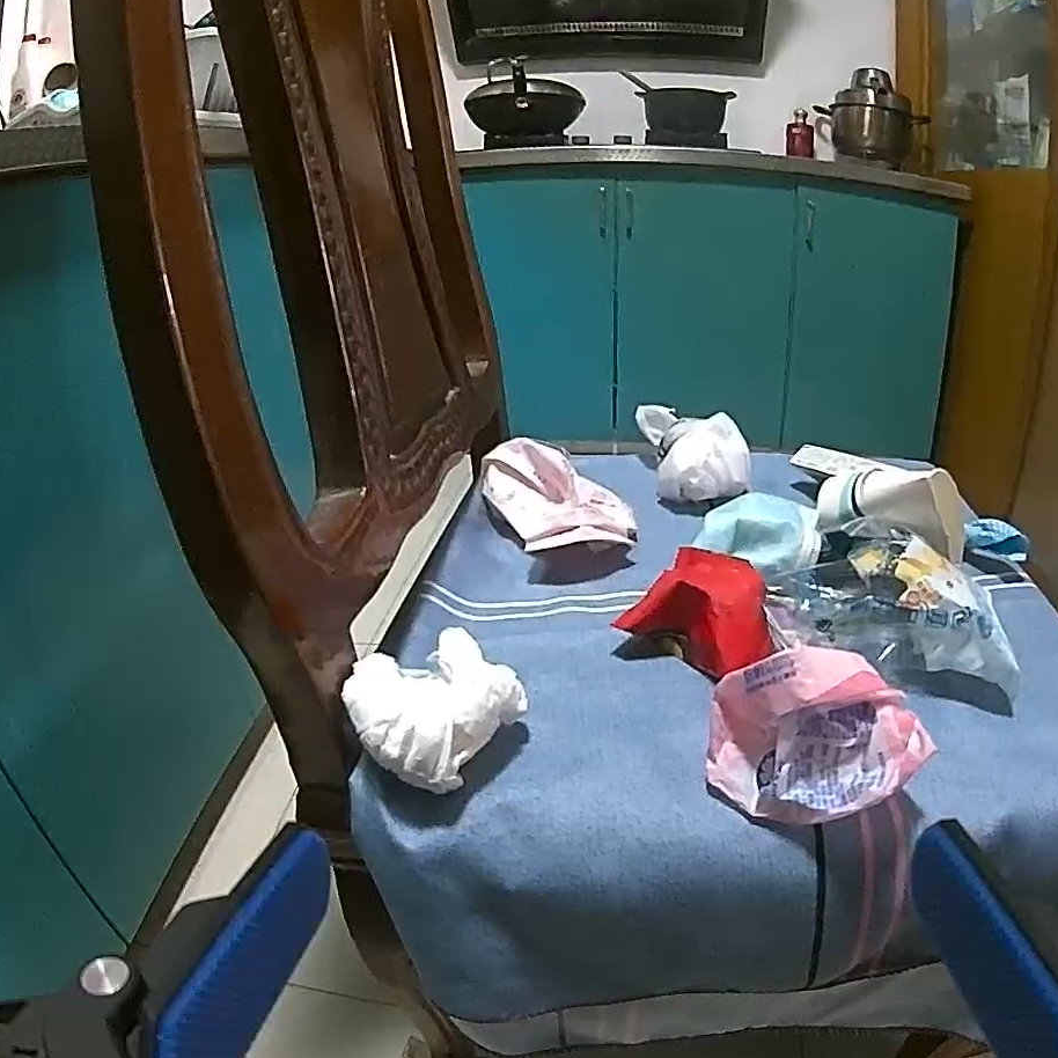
Horizontally in the photo, is the path from the pink plastic bag at 808,733 to the blue cloth at 583,868 to the right or to the left?
left
Someone wants to drag the white tissue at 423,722 to the pink plastic bag at 808,733. Do they drag it right or left in the picture?
right
Is the width of the pink plastic bag at 808,733 larger than 40 mm? Reply YES or NO.
YES
